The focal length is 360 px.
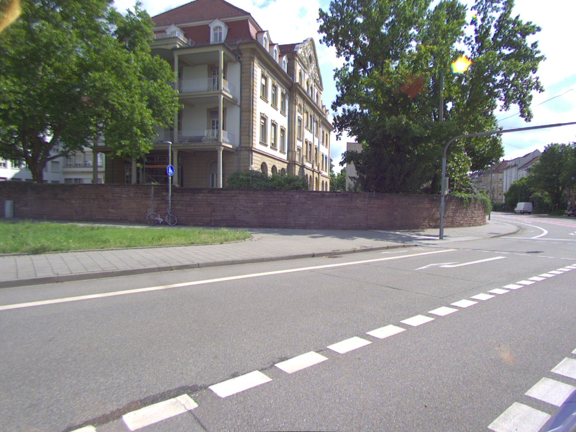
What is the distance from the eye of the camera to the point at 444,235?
19.5 m

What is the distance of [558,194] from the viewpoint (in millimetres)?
77058

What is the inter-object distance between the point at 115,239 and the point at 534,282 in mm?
11378

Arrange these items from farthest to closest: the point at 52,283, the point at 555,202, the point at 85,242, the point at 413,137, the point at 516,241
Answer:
the point at 555,202, the point at 413,137, the point at 516,241, the point at 85,242, the point at 52,283

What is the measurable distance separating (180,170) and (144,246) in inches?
1009

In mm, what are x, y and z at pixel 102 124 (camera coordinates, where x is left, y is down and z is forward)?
(12586, -5986, 24716)

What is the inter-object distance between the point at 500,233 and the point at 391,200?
680 cm

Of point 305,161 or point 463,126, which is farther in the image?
point 305,161

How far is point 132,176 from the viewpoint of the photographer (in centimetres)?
3352

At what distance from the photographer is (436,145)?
21960 mm

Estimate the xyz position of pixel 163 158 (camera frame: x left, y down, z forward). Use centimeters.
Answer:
(1231, -547, 3572)

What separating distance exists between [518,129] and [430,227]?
30.6 ft

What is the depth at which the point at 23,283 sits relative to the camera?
280 inches

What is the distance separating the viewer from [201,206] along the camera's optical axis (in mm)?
20996

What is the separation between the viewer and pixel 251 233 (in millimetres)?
17181

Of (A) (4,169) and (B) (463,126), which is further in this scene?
(A) (4,169)

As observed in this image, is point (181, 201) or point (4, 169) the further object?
point (4, 169)

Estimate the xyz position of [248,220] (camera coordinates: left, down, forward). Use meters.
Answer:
(2.29, 0.28, 21.11)

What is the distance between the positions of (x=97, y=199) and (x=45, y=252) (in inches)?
535

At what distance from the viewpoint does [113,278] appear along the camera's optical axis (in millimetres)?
7717

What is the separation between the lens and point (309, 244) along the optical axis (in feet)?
45.1

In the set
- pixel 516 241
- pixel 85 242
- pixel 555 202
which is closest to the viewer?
pixel 85 242

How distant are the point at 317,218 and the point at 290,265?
39.7ft
